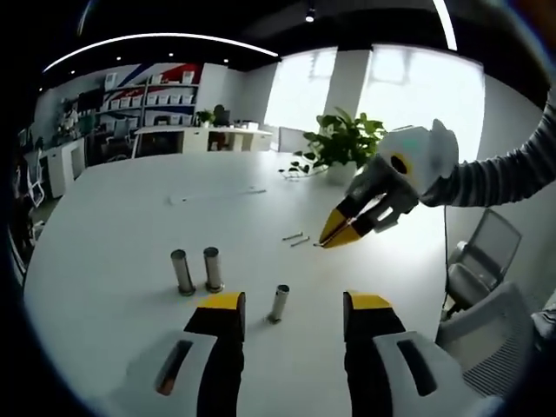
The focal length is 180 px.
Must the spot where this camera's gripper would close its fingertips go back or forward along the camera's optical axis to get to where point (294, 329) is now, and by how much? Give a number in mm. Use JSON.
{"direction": "forward", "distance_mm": 82}

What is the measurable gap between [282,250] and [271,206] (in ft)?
0.593

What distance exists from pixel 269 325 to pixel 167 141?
16.130 feet

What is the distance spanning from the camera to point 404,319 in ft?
0.735

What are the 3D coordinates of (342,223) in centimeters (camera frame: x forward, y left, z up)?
(21.8, -6.5, -1.4)

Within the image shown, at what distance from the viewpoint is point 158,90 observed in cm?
304.6

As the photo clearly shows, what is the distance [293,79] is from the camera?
324.3 cm

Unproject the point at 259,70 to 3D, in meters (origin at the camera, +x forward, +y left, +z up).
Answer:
(3.996, 0.854, 3.966)

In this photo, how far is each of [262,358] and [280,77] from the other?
4.740 metres

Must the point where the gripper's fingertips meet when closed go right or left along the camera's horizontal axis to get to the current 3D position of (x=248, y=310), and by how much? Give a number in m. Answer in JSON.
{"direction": "left", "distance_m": 0.056}

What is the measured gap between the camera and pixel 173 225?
0.323 m

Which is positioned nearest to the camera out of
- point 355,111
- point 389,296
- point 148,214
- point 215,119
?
point 389,296

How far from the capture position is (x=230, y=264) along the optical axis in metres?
0.276

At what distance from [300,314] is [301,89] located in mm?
3952

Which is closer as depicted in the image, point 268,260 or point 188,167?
point 268,260

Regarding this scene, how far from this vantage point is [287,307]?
22.9 cm

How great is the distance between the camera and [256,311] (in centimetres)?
21.2

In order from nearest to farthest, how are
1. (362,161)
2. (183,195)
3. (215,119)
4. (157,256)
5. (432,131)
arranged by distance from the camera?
1. (432,131)
2. (157,256)
3. (183,195)
4. (362,161)
5. (215,119)

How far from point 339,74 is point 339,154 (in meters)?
2.565

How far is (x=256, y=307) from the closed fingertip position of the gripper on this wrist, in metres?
0.131

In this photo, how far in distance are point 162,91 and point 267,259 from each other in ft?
17.644

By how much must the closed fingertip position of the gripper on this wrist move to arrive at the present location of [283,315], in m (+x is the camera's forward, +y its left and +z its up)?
(0.099, 0.012, -0.077)

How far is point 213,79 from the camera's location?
387.7 centimetres

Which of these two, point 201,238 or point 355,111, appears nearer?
point 201,238

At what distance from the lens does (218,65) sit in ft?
12.280

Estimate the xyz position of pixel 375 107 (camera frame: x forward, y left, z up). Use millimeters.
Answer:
(2126, -1233, 1508)

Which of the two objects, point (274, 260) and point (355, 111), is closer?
point (274, 260)
